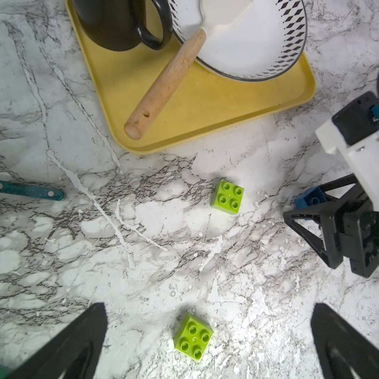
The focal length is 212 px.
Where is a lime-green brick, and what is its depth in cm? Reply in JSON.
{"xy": [193, 337], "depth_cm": 22.1}
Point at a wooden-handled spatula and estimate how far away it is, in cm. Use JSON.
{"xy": [164, 86], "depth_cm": 17.0}
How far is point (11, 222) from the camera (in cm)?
21.2
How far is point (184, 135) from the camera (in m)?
0.268
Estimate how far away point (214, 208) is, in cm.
26.4
